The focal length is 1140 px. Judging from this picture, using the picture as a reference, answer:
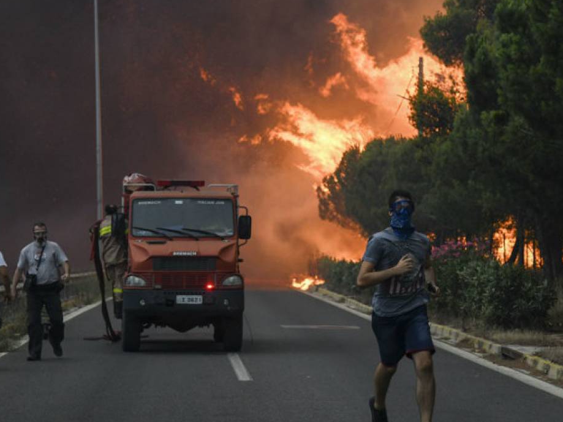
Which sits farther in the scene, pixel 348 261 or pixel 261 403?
pixel 348 261

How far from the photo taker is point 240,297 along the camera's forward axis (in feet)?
56.8

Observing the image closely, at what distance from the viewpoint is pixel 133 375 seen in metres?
14.3

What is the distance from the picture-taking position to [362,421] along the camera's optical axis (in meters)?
10.5

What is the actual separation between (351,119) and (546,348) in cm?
4295

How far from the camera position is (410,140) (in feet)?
124

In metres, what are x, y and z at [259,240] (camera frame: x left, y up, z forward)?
(1.52, -2.03, 78.54)

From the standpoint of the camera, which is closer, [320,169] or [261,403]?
[261,403]

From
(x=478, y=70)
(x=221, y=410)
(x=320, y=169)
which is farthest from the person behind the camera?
(x=320, y=169)

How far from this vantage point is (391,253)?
8.90 m

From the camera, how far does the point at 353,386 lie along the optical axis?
1316 cm

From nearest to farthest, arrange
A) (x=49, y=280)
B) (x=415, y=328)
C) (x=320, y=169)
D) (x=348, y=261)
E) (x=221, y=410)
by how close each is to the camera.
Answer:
(x=415, y=328)
(x=221, y=410)
(x=49, y=280)
(x=348, y=261)
(x=320, y=169)

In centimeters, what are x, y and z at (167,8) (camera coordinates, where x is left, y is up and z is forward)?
(790, 1407, 7904)

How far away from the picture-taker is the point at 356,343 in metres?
19.0

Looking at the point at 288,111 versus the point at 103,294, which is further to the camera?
the point at 288,111

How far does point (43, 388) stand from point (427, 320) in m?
5.74

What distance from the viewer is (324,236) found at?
7308 centimetres

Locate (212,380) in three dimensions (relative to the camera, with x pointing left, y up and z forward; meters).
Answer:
(0.83, -2.04, 13.64)

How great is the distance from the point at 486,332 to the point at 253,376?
20.3 ft

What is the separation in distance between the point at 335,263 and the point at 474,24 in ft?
36.3

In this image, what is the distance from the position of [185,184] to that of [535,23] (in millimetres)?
6677

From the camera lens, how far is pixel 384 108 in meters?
57.4

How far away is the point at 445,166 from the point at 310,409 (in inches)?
658
